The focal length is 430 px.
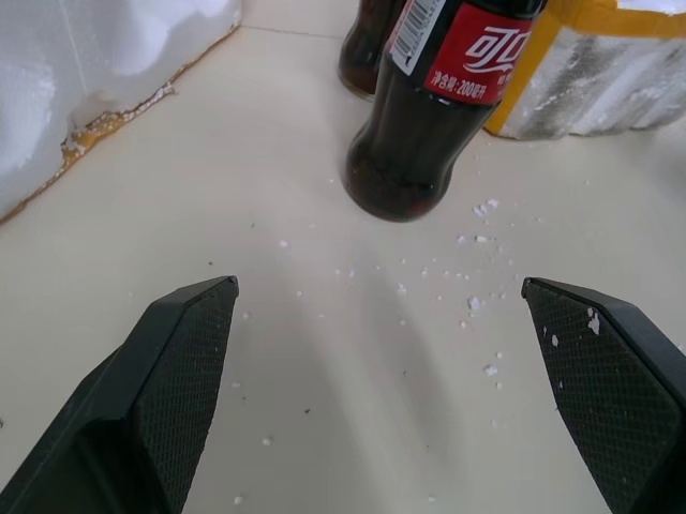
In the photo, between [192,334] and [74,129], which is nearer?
[192,334]

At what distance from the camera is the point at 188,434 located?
0.236 ft

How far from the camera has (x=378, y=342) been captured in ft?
0.60

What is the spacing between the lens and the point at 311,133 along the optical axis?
0.26m

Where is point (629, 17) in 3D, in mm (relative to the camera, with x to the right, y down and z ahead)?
(161, -137, 237)

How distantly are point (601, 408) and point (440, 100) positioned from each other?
0.431 ft

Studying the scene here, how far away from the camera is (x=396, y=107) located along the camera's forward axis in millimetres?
182

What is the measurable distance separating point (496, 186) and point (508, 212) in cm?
2.2

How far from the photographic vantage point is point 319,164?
0.791 feet

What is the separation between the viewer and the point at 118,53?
207mm

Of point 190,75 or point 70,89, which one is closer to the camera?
point 70,89

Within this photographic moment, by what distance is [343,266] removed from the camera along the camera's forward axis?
0.662ft

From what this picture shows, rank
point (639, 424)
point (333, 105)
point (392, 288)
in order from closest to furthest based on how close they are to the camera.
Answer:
1. point (639, 424)
2. point (392, 288)
3. point (333, 105)

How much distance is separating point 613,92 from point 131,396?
0.36m

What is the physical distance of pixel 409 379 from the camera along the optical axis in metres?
0.18

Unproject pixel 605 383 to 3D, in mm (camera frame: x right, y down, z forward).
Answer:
(45, 21, 72)

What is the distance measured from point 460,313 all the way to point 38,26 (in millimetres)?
210

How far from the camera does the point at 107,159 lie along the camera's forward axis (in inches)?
8.08

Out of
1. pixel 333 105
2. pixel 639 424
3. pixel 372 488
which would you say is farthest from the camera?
pixel 333 105

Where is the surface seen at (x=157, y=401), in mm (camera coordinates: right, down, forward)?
(-28, 21, 63)

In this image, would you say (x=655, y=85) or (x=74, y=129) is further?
(x=655, y=85)

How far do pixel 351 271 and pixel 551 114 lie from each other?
20.0cm

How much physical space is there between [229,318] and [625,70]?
315 mm
